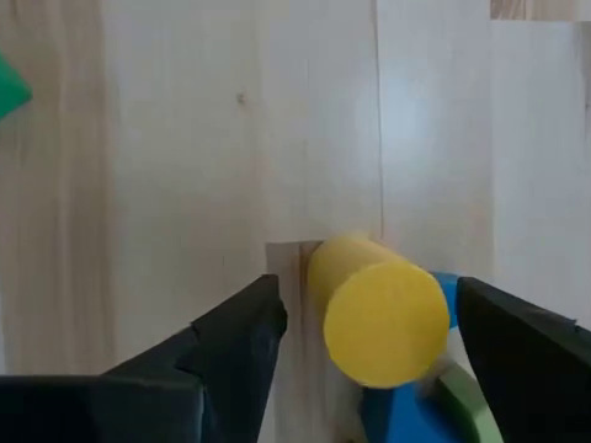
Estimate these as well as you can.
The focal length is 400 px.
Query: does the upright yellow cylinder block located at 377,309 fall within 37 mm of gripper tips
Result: yes
